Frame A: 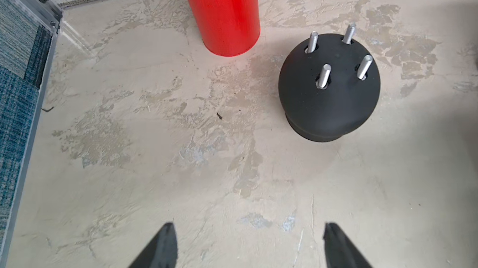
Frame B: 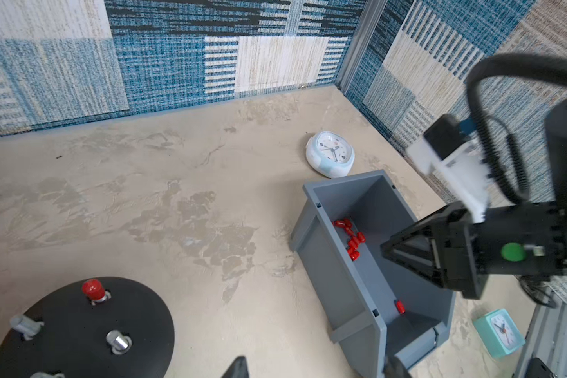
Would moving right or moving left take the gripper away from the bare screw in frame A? left
